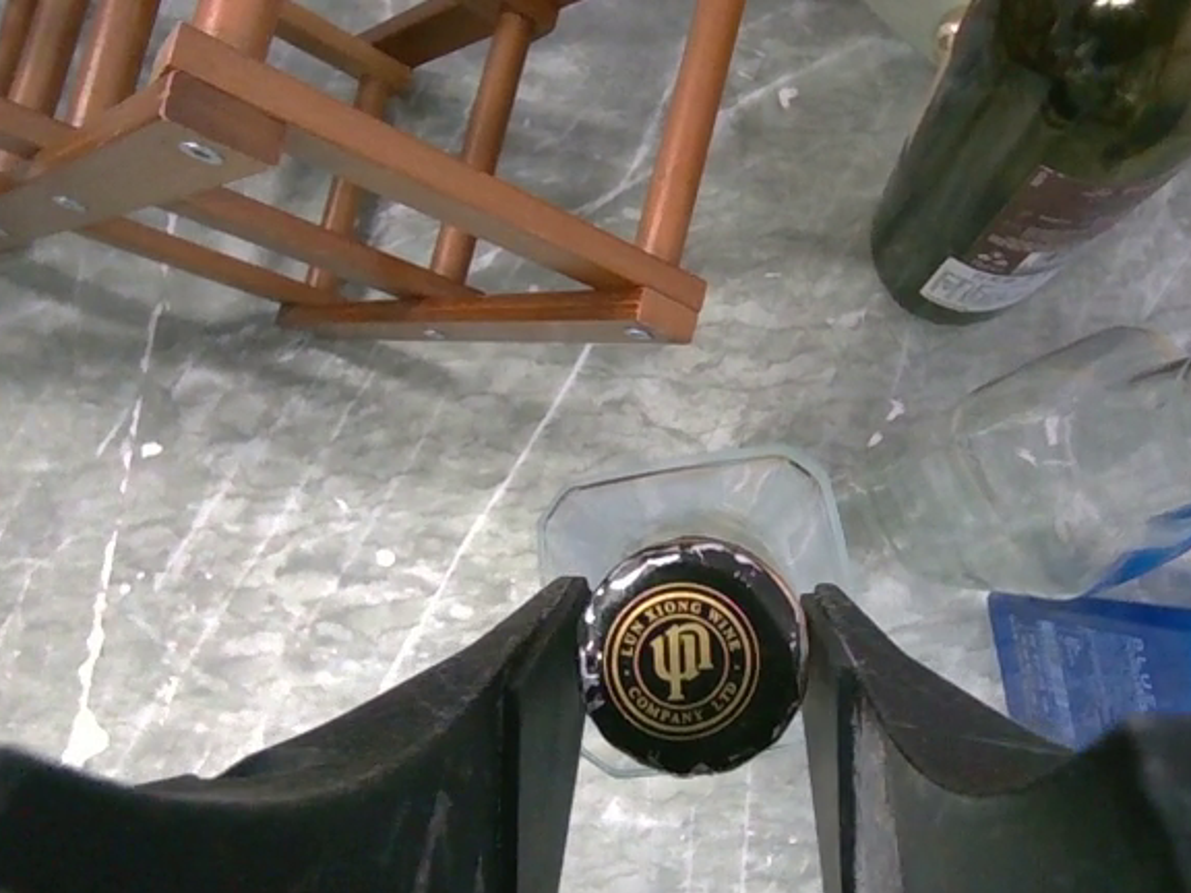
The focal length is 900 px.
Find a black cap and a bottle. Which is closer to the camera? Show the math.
Black cap: at (691, 625), depth ≈ 10.8 cm
Bottle: at (1094, 87), depth ≈ 21.2 cm
Depths: 10.8 < 21.2
Answer: black cap
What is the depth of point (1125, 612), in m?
0.26
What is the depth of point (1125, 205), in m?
0.25
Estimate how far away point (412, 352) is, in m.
0.39
